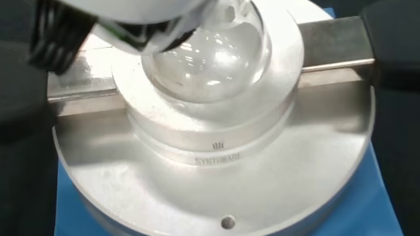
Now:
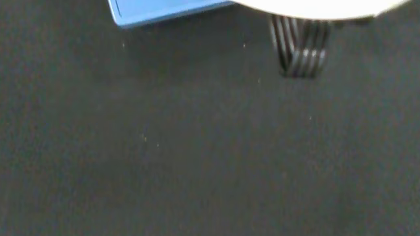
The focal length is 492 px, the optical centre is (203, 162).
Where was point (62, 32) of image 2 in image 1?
out of view
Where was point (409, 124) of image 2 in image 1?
out of view
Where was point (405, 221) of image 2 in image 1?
out of view
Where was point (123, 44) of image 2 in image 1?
out of view
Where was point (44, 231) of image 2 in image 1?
out of view
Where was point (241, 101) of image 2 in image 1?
out of view
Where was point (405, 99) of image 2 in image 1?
out of view
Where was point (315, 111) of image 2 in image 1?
out of view
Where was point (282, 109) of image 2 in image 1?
out of view
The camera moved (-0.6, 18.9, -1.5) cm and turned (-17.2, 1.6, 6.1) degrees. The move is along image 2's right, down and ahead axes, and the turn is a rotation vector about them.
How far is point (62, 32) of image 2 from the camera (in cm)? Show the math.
Same point in image 1: out of view, so can't triangulate
Estimated depth: about 28.2 cm
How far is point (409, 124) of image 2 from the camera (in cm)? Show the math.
Same point in image 1: out of view, so can't triangulate
Estimated depth: about 26.6 cm
